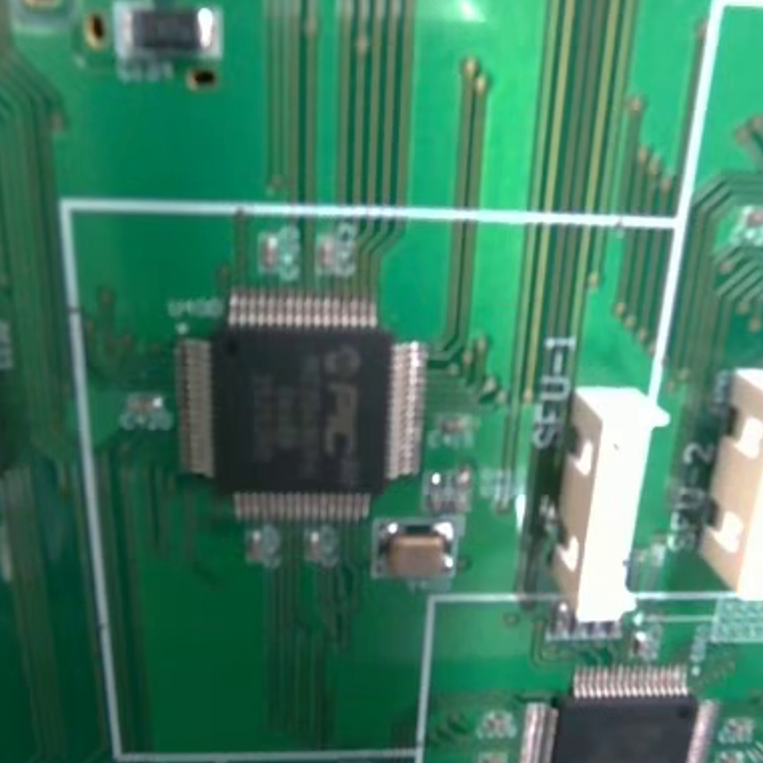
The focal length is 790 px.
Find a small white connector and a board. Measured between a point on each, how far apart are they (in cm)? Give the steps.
Small white connector: at (603, 477), depth: about 4.4 cm
Board: at (421, 139), depth: about 3.9 cm
Gap in the image plane: about 2.0 cm
Depth gap = 4.4 - 3.9 = 0.5 cm
Total distance = sqrt(gap in the image plane^2 + depth gap^2) = sqrt(2.0^2 + 0.5^2) = 2.1 cm
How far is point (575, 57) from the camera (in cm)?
3.8
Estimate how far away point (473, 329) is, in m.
0.043
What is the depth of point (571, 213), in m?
0.041
